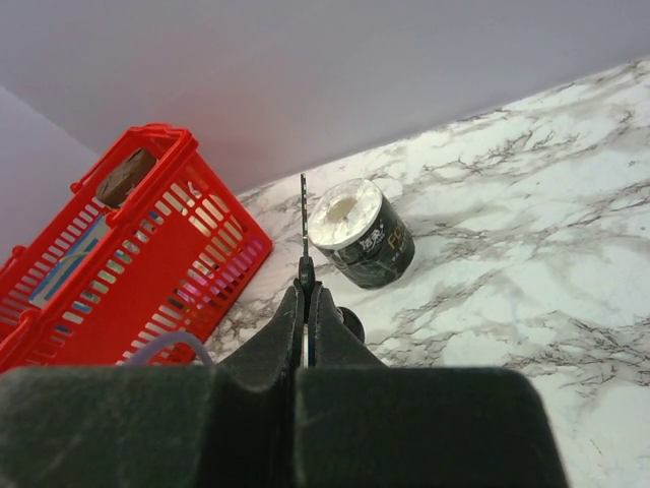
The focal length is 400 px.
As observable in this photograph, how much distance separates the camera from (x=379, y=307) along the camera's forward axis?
49.2 centimetres

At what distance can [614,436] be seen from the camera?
11.73 inches

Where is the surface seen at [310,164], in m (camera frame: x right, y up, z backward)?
(-0.034, 0.158, -0.770)

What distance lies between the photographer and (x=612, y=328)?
0.34 meters

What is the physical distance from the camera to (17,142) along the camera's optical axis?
0.76m

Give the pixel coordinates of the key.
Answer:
(304, 218)

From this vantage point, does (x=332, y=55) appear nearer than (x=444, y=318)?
No

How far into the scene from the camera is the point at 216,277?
617 mm

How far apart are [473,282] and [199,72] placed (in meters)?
0.54

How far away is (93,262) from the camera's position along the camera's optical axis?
1.570ft

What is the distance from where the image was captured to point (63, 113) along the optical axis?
0.80 m

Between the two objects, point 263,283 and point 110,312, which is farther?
point 263,283

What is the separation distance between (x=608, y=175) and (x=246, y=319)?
0.51 metres

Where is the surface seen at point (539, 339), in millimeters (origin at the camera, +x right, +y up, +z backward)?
(197, -86, -367)

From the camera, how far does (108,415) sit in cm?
3.2

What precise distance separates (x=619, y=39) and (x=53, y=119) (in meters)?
0.98

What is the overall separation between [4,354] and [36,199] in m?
0.44
